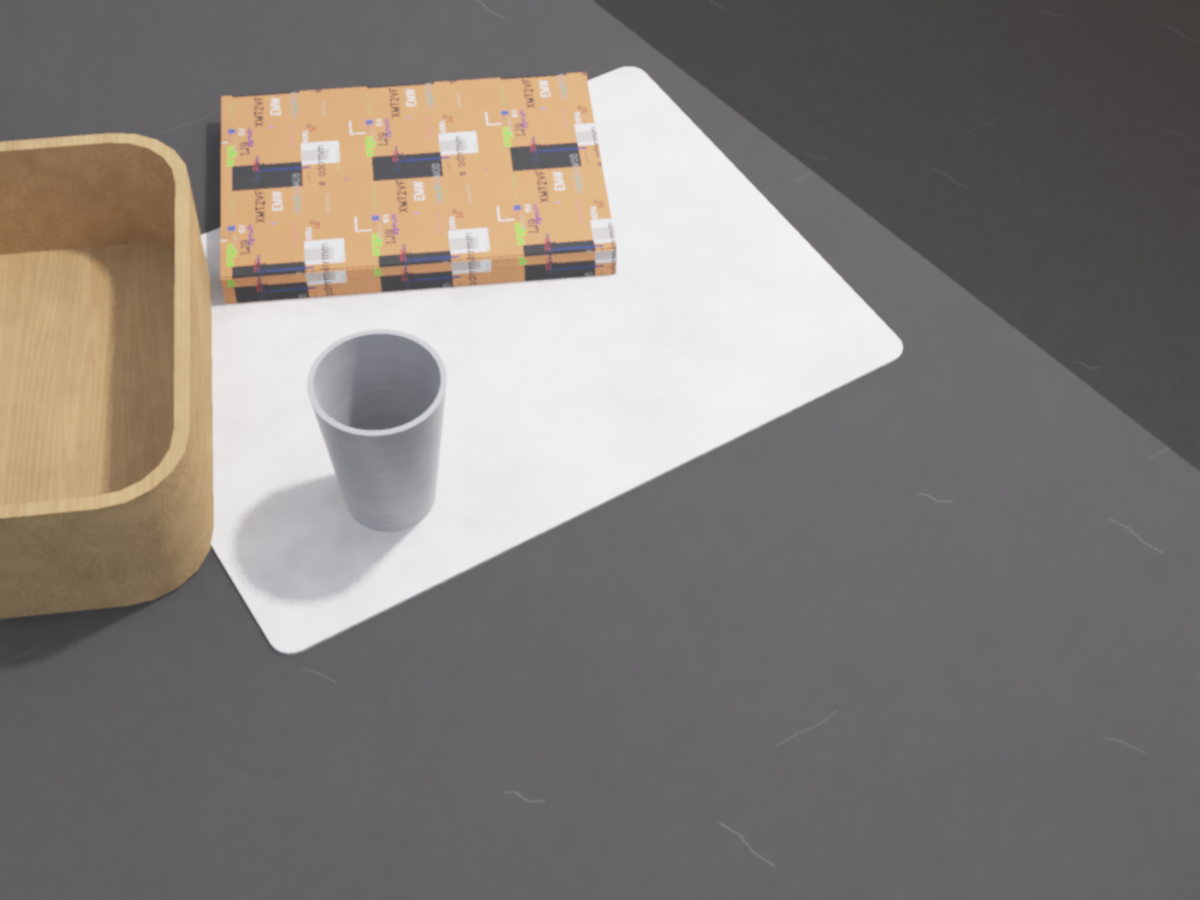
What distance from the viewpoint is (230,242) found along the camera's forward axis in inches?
42.39

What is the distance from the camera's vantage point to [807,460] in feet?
3.331

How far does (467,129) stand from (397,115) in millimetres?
45

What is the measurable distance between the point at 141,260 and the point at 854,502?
439mm

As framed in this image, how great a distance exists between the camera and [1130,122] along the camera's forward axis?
6.846 ft

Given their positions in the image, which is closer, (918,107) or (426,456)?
(426,456)

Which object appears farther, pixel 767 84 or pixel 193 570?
pixel 767 84

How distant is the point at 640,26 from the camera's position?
2175 millimetres

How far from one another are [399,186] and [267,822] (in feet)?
1.336

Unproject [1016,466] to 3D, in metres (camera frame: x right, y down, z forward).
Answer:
(0.227, 0.009, 1.015)

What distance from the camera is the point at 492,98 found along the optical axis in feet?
3.799

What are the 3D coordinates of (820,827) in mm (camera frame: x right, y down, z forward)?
(104, 178, 879)

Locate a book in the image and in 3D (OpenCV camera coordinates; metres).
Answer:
(411,188), at (-0.112, -0.156, 1.107)

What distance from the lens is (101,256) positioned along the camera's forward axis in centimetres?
109.4

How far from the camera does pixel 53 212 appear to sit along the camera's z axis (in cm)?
107.3

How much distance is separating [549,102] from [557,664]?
0.394 meters

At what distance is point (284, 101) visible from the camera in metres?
1.153

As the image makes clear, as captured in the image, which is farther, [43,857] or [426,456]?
[426,456]
